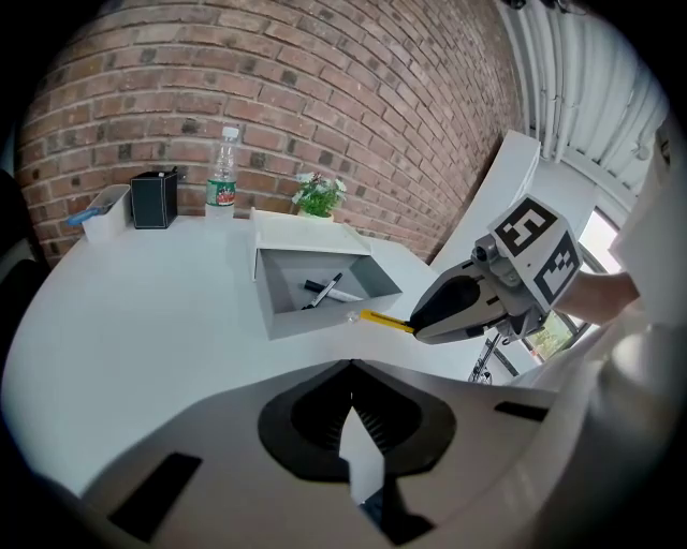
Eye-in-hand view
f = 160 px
<question>Can you tell if pixel (x=423, y=298) is more than 10 cm away from the camera? (yes/no)</question>
<answer>Yes</answer>
<question>Looking at this photo, would you say pixel (x=250, y=138) is nearer to the camera than pixel (x=376, y=343)? (yes/no)</question>
<answer>No</answer>
<question>Compared to pixel (x=221, y=211), how much farther from the lens is pixel (x=467, y=344)? Tell me briefly.</question>
<answer>5.4 cm farther.</answer>
<question>Could you tell me how far apart pixel (x=221, y=211) and pixel (x=376, y=343) really are? Tell me briefly.</question>
<answer>Around 41.8 cm, point to point.</answer>
<question>Find the distance between pixel (x=220, y=256) and the camera. Answer in a sentence.</question>
<answer>I'd say 26.6 cm.</answer>
<question>Need depth of pixel (x=454, y=191) from the camera. Answer in a sentence.</question>
<answer>I'd estimate 88.9 cm.</answer>
